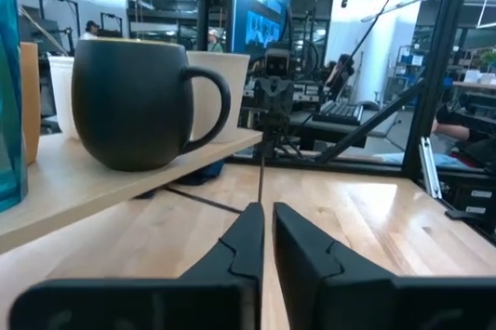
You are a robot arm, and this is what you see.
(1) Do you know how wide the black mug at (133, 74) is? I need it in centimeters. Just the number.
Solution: 12.6
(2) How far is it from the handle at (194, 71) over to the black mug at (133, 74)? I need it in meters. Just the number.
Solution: 0.051
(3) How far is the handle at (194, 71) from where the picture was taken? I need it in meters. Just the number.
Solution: 0.252
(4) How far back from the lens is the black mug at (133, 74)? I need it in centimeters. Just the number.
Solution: 22.3
